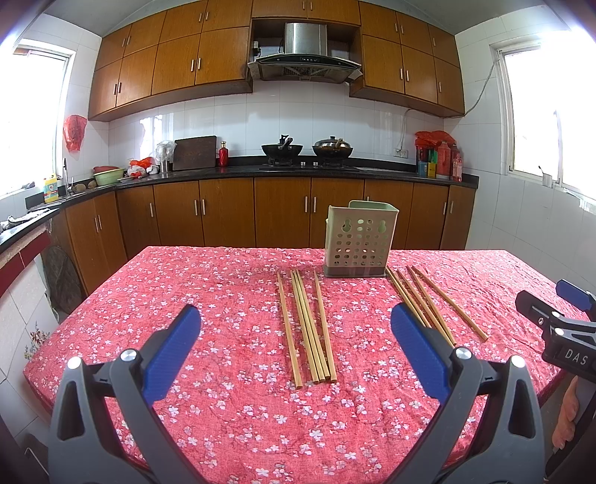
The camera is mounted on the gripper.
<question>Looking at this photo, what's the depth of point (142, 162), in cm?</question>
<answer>About 169.9 cm</answer>
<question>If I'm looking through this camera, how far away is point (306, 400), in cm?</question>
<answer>About 19.6 cm</answer>
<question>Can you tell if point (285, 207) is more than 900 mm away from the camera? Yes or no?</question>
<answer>Yes</answer>
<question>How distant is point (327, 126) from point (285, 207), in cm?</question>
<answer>About 94.5 cm</answer>
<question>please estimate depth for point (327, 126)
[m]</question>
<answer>About 1.851 m</answer>
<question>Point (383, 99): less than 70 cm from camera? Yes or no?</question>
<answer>No</answer>
